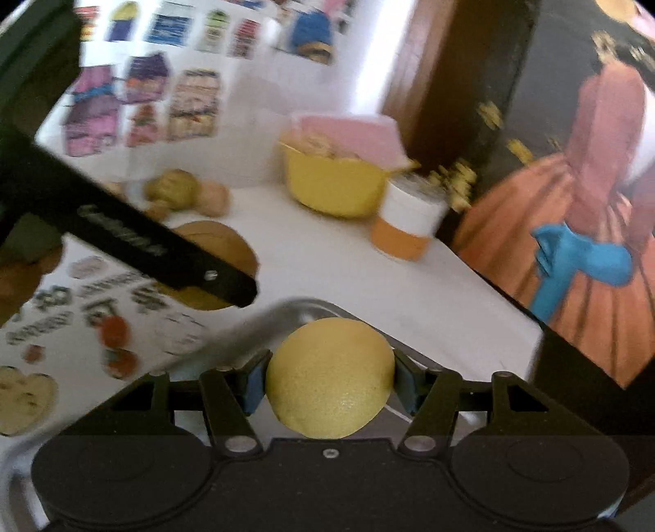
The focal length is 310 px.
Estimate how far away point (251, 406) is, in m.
0.097
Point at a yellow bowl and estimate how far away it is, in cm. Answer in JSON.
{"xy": [337, 187], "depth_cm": 40.2}
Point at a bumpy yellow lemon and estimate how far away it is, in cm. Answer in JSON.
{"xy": [330, 374], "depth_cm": 10.8}
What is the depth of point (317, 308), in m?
0.267
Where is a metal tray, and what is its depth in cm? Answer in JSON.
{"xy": [265, 331], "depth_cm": 23.3}
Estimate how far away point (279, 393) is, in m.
0.111
